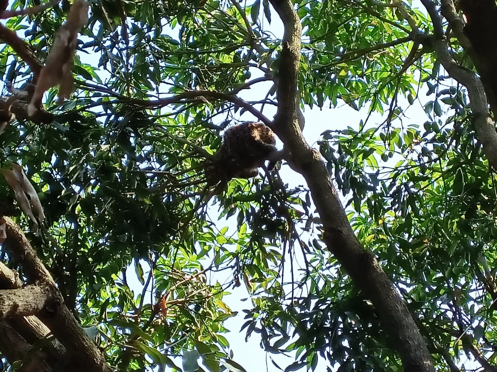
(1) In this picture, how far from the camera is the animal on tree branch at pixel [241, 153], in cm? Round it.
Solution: The z-distance from the camera to the animal on tree branch at pixel [241, 153] is 383 centimetres.
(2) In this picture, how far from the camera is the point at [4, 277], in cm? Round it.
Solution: The z-distance from the camera to the point at [4, 277] is 292 centimetres.
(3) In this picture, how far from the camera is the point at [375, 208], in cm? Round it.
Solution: The z-distance from the camera to the point at [375, 208] is 365 centimetres.
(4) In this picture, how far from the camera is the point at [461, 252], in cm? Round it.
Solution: The z-distance from the camera to the point at [461, 252] is 351 centimetres.
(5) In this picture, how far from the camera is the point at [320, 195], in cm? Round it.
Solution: The z-distance from the camera to the point at [320, 195] is 324 centimetres.
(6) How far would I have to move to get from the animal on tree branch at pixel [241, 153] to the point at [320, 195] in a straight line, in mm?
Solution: The actual distance between the animal on tree branch at pixel [241, 153] and the point at [320, 195] is close to 720 millimetres.
